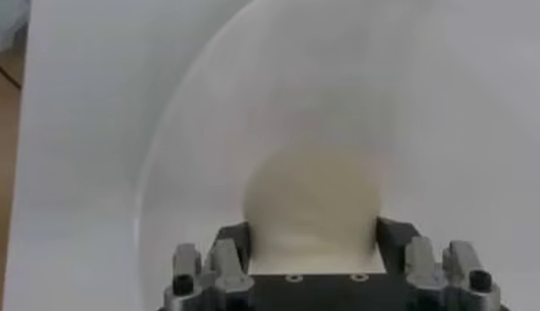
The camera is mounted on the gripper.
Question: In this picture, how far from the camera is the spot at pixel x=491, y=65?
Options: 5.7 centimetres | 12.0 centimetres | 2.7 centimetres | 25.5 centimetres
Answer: 25.5 centimetres

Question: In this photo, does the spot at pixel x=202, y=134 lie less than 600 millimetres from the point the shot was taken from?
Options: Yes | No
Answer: Yes

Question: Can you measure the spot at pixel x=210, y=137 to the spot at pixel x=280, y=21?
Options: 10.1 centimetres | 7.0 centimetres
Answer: 7.0 centimetres

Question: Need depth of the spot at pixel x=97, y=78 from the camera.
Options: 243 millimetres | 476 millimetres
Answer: 243 millimetres

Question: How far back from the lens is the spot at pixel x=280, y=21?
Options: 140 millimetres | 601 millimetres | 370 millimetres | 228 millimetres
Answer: 228 millimetres

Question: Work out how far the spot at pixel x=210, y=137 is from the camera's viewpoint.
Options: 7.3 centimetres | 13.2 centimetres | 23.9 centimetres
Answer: 23.9 centimetres

